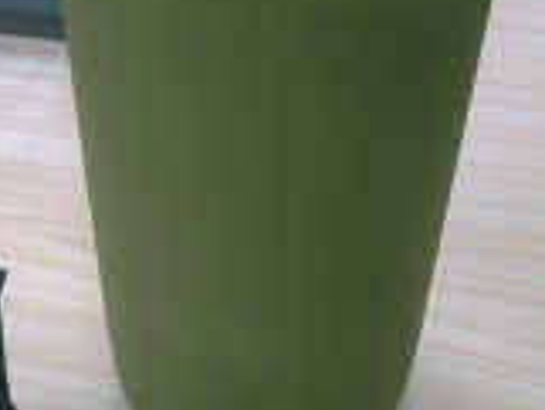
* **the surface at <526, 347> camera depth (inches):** 7.7
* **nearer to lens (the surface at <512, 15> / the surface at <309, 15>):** surface at <309, 15>
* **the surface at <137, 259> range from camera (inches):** 5.2
